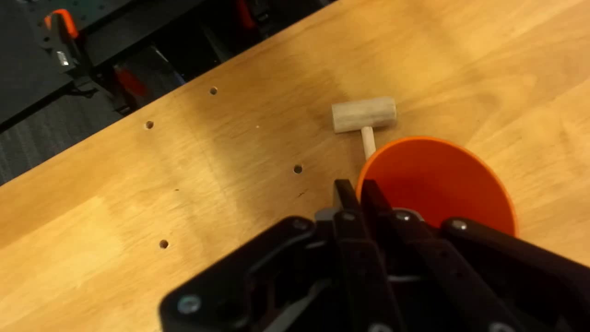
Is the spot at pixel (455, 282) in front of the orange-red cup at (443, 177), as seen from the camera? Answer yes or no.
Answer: Yes.
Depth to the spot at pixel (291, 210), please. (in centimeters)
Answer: 34.6 centimeters.
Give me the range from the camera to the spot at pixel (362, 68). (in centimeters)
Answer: 37.1 centimeters.
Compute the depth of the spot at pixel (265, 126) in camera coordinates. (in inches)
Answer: 14.4 inches.
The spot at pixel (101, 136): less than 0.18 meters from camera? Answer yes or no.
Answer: No.
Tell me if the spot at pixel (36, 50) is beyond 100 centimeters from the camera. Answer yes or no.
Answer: No.
